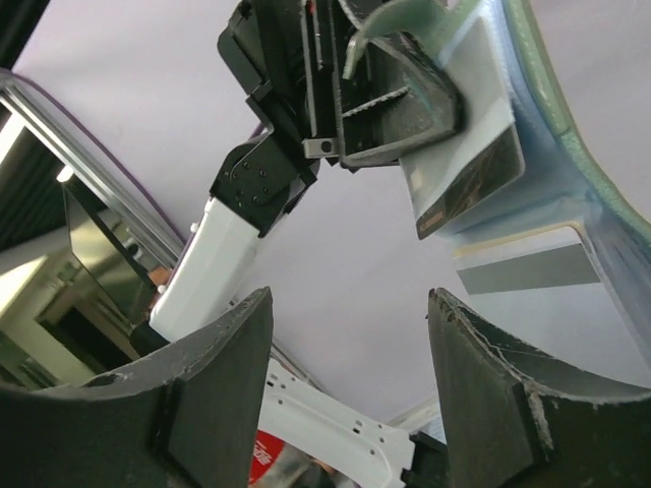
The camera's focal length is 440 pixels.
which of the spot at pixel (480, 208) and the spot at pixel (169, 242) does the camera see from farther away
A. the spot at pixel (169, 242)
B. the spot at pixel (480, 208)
A
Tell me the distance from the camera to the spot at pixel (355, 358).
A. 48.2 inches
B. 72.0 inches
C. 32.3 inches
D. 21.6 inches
C
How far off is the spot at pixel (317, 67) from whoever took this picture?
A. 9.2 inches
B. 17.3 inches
A
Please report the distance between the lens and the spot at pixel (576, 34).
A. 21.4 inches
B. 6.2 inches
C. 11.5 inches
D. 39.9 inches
A
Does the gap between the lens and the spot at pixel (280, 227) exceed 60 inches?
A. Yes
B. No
B
